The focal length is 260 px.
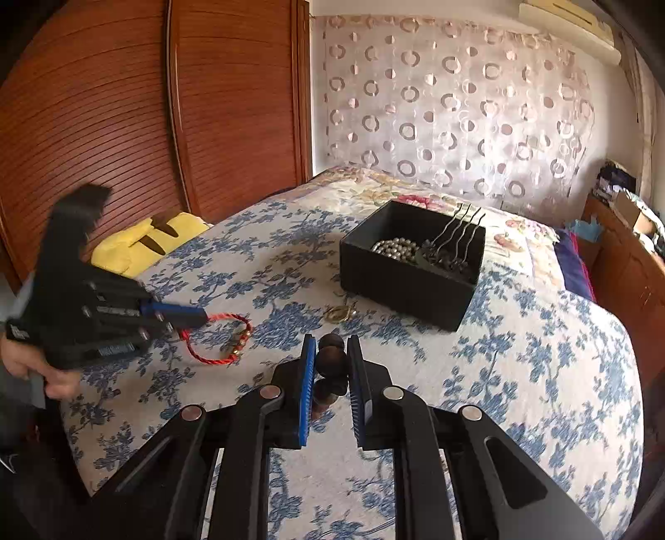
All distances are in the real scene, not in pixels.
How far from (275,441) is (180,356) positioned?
179 mm

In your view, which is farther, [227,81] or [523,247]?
[523,247]

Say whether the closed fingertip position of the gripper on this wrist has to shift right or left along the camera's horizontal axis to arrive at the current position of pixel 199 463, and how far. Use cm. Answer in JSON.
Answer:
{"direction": "left", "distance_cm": 3.8}

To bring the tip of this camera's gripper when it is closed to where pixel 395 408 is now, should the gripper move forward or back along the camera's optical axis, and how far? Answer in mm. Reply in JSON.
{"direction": "back", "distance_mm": 59}

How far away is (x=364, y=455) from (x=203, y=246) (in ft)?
1.106

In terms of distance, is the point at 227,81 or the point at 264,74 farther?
the point at 264,74

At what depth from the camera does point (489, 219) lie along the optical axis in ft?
3.401

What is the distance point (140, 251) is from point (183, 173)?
39.2 centimetres

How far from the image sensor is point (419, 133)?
167.6cm

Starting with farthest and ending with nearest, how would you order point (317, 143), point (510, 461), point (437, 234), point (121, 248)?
1. point (317, 143)
2. point (121, 248)
3. point (437, 234)
4. point (510, 461)

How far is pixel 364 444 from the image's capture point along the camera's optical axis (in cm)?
6.5

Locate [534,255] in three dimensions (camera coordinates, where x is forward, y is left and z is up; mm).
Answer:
(807, -841, 103)

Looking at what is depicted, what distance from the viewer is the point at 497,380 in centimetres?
16.9

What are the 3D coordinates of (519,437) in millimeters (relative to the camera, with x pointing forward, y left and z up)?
(125, -142, -119)

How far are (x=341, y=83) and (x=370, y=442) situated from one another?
2.347m

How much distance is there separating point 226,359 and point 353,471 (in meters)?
0.134

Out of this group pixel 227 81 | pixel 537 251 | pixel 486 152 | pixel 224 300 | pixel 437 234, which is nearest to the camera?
pixel 224 300

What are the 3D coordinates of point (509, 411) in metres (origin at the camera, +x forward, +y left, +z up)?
(0.145, -0.140, -0.103)

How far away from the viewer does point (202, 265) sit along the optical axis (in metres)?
0.304

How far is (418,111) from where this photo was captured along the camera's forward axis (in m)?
1.569

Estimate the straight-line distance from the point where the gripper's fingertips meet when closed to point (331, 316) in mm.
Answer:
105

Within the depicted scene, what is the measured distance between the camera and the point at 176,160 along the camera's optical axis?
71.6 cm

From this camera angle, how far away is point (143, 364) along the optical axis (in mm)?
185

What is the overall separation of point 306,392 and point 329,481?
98 mm

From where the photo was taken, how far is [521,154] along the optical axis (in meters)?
1.336

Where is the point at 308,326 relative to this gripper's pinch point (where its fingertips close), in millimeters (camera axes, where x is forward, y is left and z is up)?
(96, 21, -5)

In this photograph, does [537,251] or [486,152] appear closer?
[537,251]
